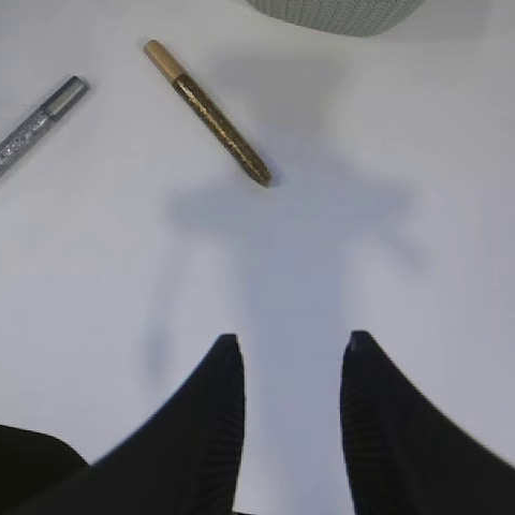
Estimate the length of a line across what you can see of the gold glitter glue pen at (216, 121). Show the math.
True size ≈ 12.9 cm
Edge pixels: (148, 42), (268, 182)
Size in the image = sqrt((268 - 148)^2 + (182 - 42)^2) = 184 px
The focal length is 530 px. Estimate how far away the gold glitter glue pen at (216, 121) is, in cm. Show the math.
Depth = focal length * true size / size in the image = 530 * 12.9 / 184 = 37.2 cm
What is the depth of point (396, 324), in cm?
38.0
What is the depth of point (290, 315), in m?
0.371
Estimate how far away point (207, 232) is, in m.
0.370
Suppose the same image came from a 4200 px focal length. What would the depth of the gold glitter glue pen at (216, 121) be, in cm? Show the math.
Depth = focal length * true size / size in the image = 4200 * 12.9 / 184 = 294.5 cm
